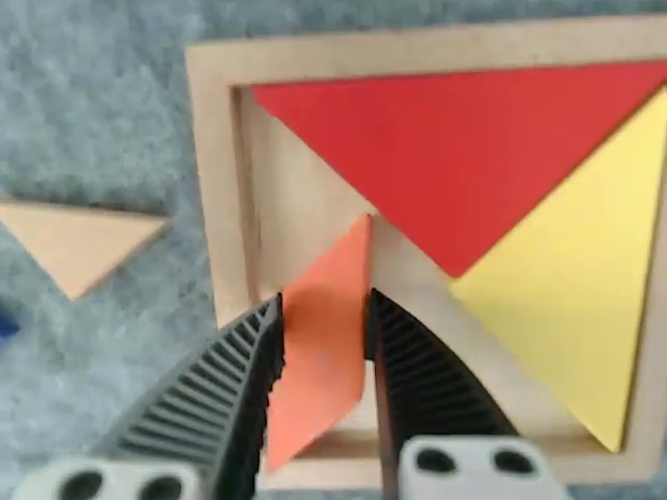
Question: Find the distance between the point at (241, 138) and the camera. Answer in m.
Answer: Somewhere near 0.126 meters.

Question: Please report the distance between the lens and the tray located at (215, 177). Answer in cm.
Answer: Roughly 12.4 centimeters from the viewpoint.

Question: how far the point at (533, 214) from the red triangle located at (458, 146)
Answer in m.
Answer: About 0.027 meters, straight-line.

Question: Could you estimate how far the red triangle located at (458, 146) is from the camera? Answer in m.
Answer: Depth: 0.118 meters.

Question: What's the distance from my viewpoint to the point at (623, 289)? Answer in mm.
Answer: 127 millimeters from the camera.

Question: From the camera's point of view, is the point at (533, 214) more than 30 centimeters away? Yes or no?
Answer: no

